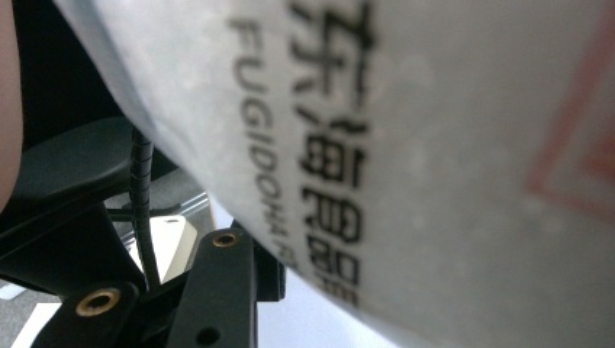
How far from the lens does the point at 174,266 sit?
106.4 cm

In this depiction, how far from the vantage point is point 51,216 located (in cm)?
20.5

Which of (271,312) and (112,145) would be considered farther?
(112,145)

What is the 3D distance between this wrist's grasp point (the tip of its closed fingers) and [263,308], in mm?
133

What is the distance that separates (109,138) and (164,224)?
1039mm

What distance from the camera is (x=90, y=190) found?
0.673 ft

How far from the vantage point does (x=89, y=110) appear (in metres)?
0.275

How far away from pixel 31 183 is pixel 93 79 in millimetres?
108

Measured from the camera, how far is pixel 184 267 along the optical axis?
1119 mm

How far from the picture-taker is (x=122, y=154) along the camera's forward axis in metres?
0.220

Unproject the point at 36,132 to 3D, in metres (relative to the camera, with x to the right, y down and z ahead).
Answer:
(-0.222, -0.034, 0.258)

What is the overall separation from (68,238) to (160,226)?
98.6cm

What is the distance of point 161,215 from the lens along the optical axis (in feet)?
4.209

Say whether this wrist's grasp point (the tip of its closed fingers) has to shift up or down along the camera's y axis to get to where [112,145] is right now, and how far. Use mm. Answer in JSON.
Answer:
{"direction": "up", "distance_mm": 27}

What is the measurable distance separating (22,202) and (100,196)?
0.138ft

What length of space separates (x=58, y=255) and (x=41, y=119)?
11.5 cm

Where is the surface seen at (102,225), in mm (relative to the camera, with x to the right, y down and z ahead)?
(-182, 46, 279)

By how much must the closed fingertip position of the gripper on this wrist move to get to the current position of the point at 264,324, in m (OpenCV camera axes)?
(-0.036, 0.090, 0.090)

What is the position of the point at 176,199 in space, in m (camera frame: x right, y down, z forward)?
(-0.561, 0.111, 1.353)

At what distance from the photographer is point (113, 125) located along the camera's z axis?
256mm

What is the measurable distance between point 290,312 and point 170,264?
3.196ft

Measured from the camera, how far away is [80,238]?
0.886ft
